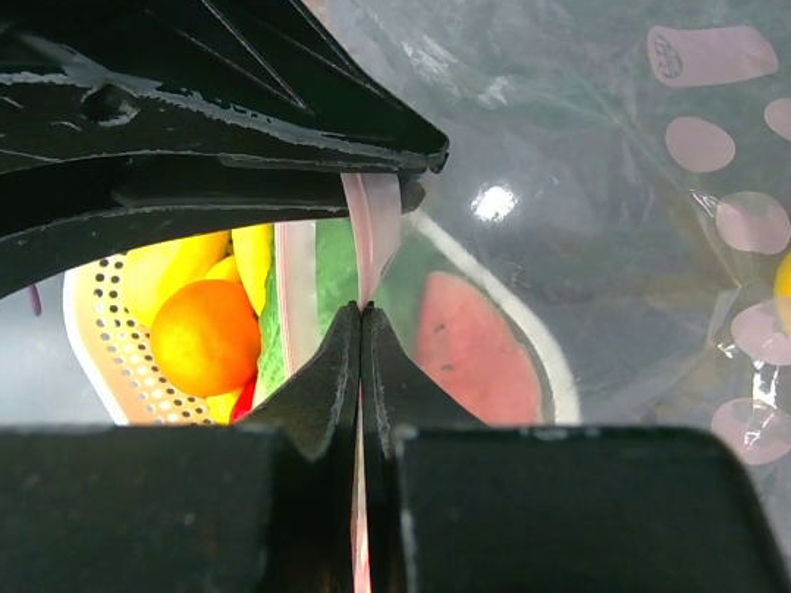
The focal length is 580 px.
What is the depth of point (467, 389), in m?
0.272
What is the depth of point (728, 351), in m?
0.312
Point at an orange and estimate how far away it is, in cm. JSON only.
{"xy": [204, 329], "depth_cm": 35.6}
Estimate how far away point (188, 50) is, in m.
0.120
